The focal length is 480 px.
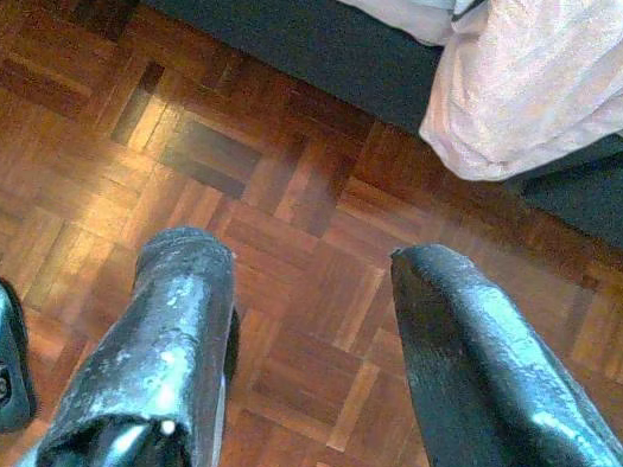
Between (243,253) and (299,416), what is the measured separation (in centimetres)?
24.5

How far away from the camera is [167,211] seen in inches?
26.50

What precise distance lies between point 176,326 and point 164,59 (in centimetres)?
71.2

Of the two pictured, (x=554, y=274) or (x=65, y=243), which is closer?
(x=65, y=243)

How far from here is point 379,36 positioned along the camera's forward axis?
461 mm

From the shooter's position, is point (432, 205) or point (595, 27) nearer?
point (595, 27)

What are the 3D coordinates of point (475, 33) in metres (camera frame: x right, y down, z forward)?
(0.124, -0.152, 0.369)

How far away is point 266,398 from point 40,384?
0.308 m

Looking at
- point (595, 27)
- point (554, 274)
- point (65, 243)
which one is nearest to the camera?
point (595, 27)

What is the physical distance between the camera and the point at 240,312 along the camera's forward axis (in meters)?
0.679

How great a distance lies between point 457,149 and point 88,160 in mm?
499

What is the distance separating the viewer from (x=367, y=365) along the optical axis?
696 mm

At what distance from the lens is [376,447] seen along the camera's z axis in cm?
69.2

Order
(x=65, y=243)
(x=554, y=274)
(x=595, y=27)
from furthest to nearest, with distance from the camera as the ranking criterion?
(x=554, y=274) > (x=65, y=243) > (x=595, y=27)

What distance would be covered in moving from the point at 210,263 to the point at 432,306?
1.46 inches

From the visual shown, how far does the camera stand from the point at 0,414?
590 millimetres

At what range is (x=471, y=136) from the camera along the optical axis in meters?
0.436

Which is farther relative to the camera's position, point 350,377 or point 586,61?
point 350,377

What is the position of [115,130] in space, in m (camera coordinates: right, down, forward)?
(-0.280, -0.147, 0.674)

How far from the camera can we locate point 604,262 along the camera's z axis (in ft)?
2.485

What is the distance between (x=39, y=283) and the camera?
2.115 ft

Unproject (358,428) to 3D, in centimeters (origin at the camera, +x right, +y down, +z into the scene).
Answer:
(6.7, 27.8, 69.0)

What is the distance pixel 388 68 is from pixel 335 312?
0.346 meters
